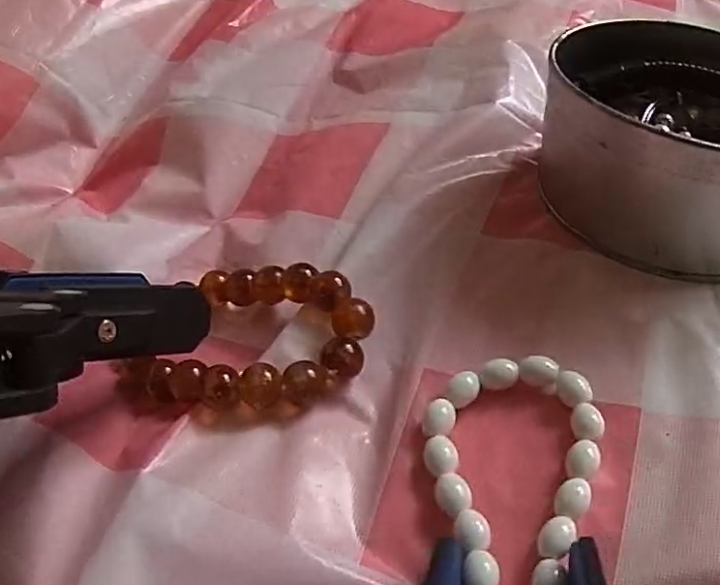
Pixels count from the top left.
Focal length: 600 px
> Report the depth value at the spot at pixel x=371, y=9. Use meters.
0.296m, roughly.
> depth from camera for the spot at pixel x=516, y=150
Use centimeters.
Somewhere near 21.1cm.
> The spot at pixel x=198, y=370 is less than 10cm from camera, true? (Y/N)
N
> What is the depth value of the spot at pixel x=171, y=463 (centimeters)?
The spot at pixel x=171, y=463 sits about 14.0cm away.
